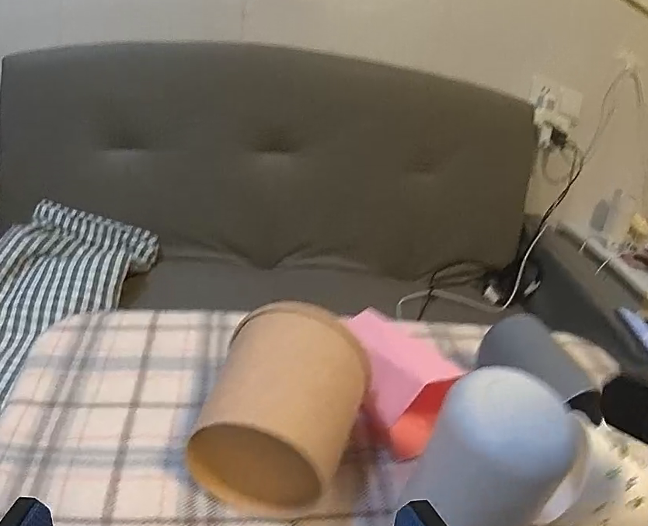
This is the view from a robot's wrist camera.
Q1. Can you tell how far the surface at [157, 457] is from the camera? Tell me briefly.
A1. That's 0.244 metres.

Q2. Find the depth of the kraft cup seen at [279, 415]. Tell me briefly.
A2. 0.199 metres.

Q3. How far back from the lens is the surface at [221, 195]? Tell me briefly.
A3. That's 0.930 metres.

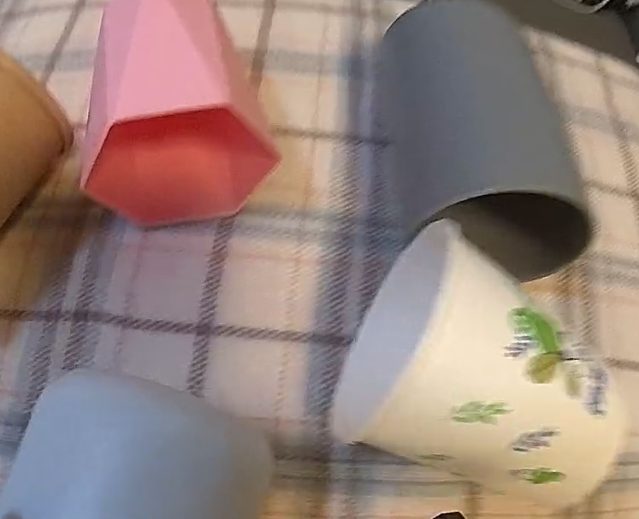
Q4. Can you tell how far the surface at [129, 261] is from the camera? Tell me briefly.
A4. That's 0.187 metres.

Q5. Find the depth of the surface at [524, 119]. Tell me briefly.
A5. 0.166 metres.

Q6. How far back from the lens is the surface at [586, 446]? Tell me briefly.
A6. That's 0.140 metres.

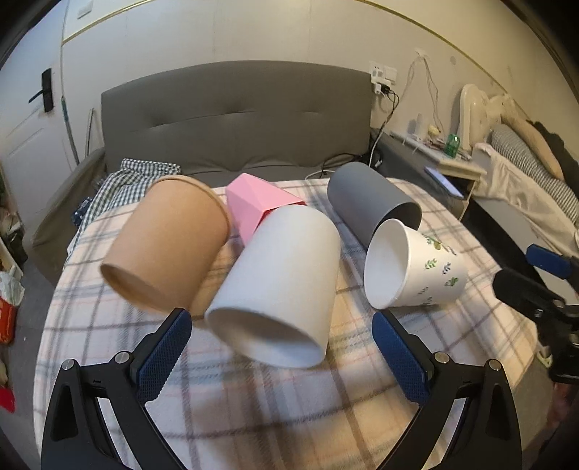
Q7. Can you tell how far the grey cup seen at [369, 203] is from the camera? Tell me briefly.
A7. That's 0.195 metres.

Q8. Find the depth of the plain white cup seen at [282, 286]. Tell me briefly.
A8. 0.107 metres.

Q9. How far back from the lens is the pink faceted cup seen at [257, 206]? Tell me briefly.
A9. That's 0.176 metres.

